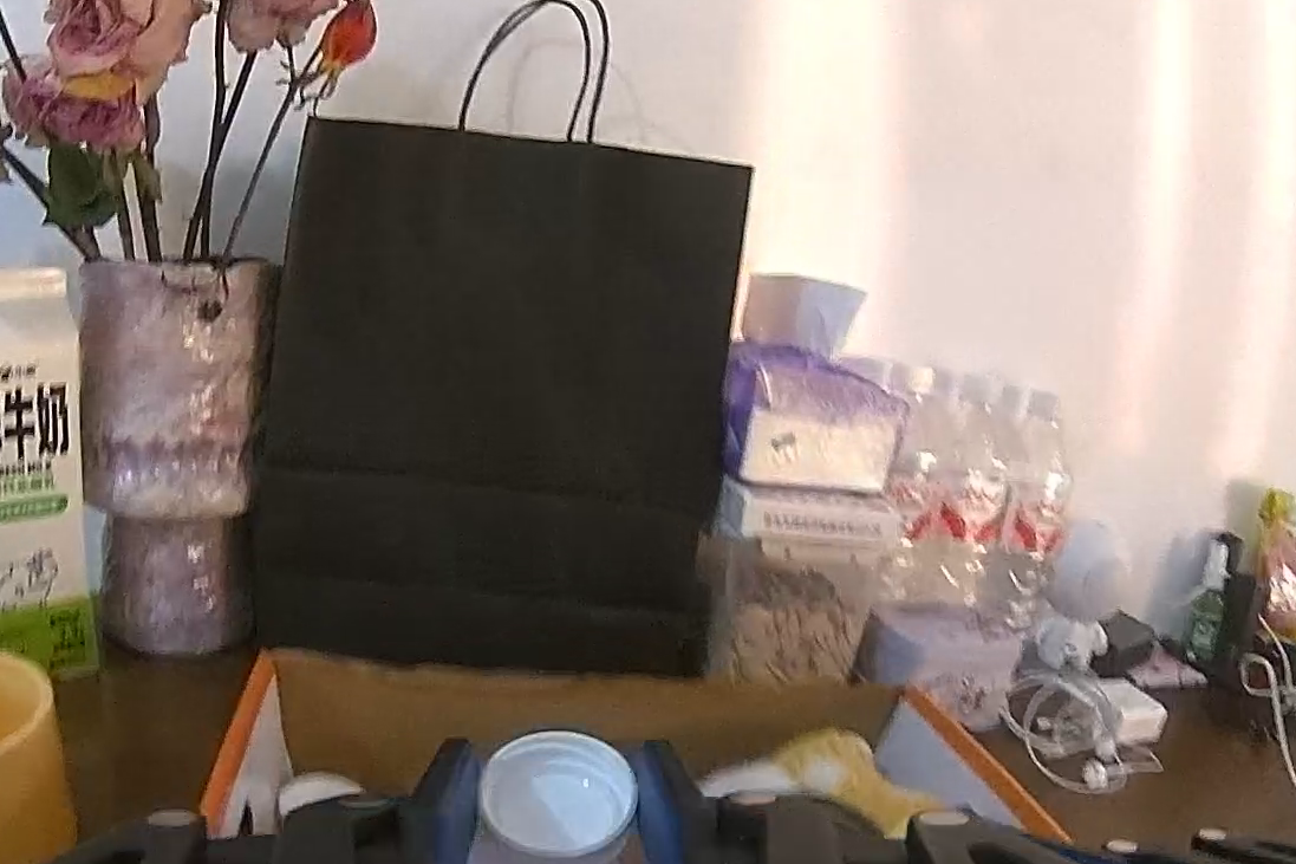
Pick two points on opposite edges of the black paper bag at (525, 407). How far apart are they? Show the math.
Real span ≈ 25.7 cm
Edges: (268, 381), (721, 427)
Apparent span = √((721 − 268)² + (427 − 381)²) = 455 px
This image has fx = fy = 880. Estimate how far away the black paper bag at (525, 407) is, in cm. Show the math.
Distance = focal length × real span / apparent span = 880 × 25.7 / 455 = 49.7 cm
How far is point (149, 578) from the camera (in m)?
0.502
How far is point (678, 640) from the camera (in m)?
0.532
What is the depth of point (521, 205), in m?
0.457
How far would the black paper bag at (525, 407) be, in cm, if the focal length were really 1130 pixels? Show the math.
Distance = focal length × real span / apparent span = 1130 × 25.7 / 455 = 63.8 cm
